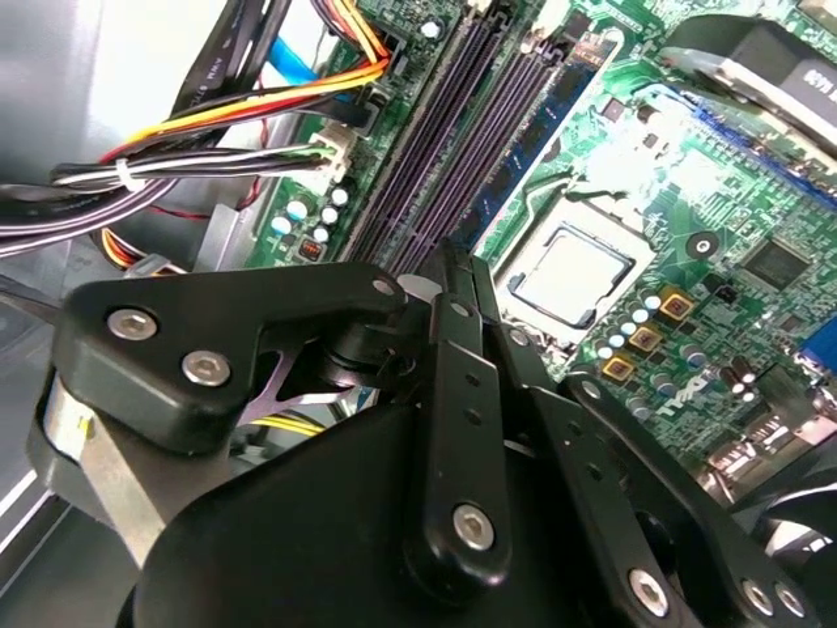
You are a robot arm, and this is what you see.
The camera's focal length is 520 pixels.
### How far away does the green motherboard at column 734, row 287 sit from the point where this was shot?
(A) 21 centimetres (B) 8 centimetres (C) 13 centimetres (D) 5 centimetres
A

